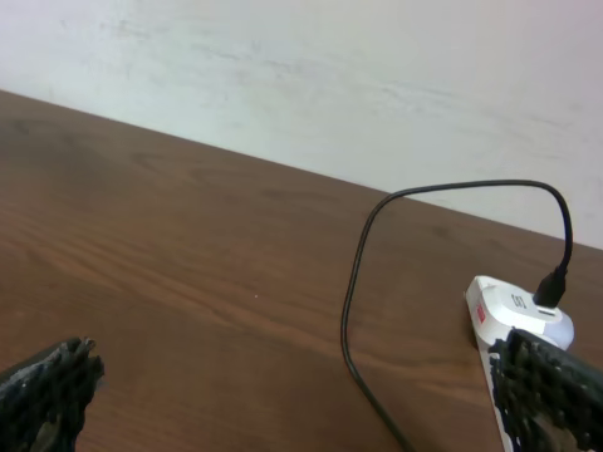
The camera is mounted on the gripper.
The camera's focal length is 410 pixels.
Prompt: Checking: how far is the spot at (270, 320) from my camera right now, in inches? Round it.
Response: 13 in.

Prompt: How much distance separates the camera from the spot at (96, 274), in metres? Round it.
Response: 0.35 m.

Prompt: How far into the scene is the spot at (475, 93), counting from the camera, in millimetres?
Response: 532 mm.

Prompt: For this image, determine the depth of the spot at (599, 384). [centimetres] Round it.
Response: 7 cm.

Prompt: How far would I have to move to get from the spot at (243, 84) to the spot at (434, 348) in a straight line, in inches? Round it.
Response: 17 in.

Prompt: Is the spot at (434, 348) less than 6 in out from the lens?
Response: No.

